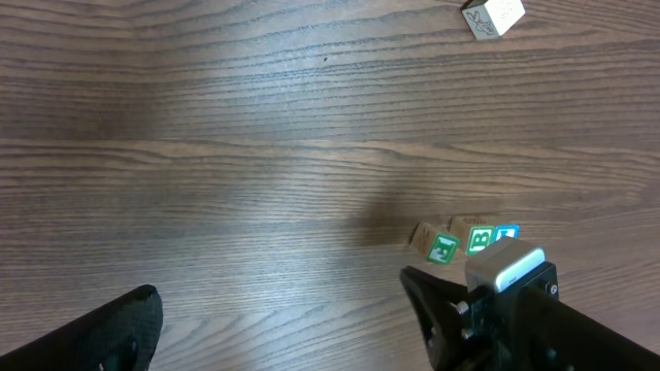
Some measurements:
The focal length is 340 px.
(1) I need to know whether the green-faced block @ (446, 245) is less than 10 cm from the hand's fingertips.
Solution: no
